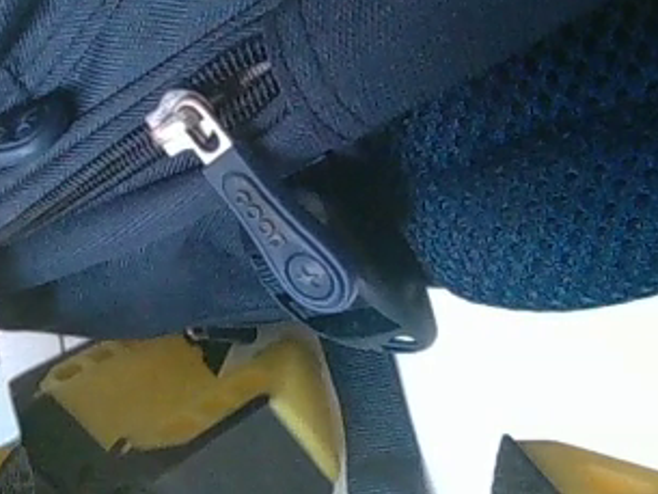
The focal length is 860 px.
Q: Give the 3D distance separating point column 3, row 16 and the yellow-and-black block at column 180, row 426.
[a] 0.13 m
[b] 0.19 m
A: [a]
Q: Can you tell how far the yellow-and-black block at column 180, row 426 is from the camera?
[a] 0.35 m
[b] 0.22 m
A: [b]
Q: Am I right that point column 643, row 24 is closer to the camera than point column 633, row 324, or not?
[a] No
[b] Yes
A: [b]
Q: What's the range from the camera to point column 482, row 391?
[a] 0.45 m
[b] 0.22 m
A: [b]
